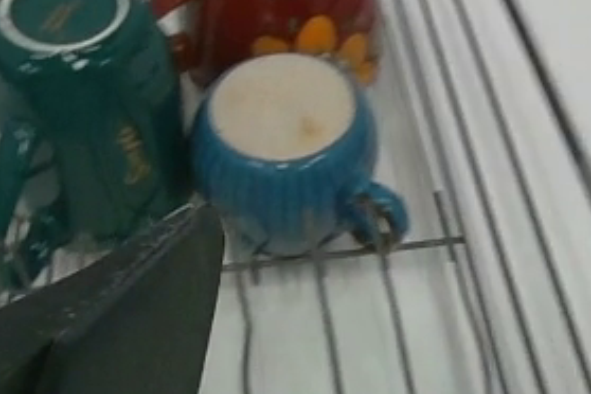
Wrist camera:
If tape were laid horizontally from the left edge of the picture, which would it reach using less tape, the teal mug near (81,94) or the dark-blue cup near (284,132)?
The teal mug.

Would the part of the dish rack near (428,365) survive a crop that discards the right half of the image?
No.

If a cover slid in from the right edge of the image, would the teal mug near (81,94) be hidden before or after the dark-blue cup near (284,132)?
After.

